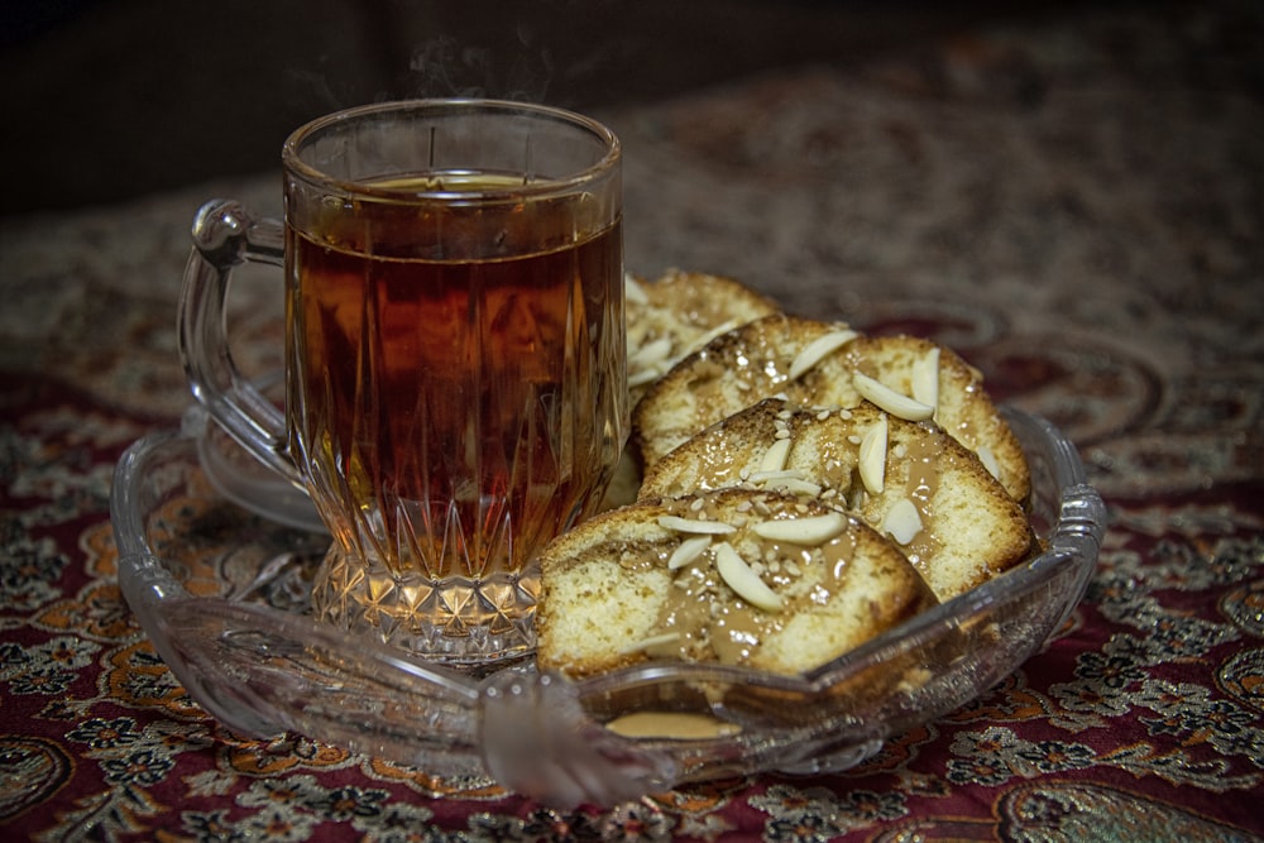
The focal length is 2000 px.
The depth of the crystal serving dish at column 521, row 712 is 336 mm.
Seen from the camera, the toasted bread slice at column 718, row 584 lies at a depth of 365 mm.
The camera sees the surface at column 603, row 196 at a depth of 392 mm.
